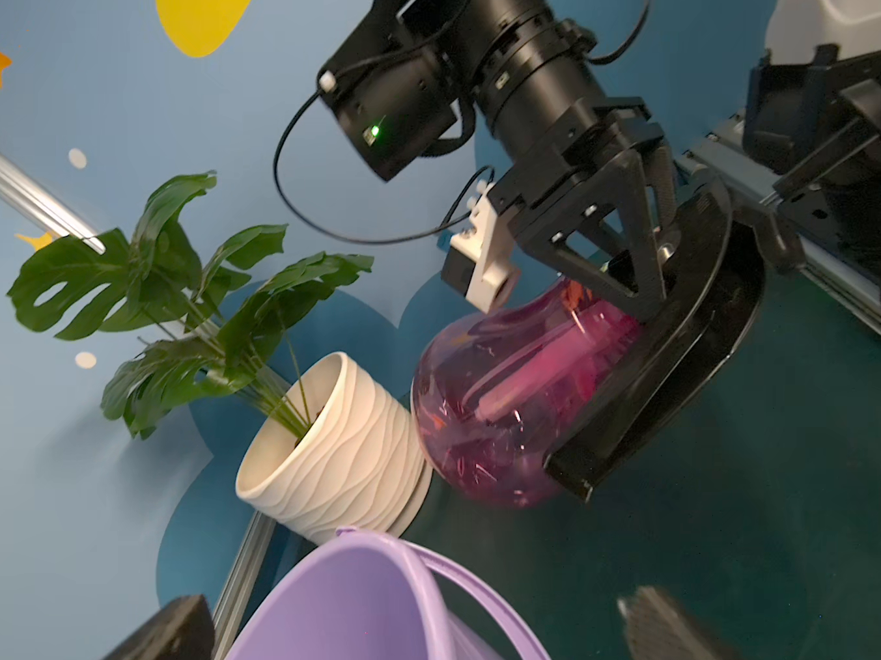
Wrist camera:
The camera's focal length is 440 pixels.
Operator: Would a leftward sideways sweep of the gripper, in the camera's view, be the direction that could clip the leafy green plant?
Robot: yes
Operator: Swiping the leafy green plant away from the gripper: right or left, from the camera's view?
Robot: left
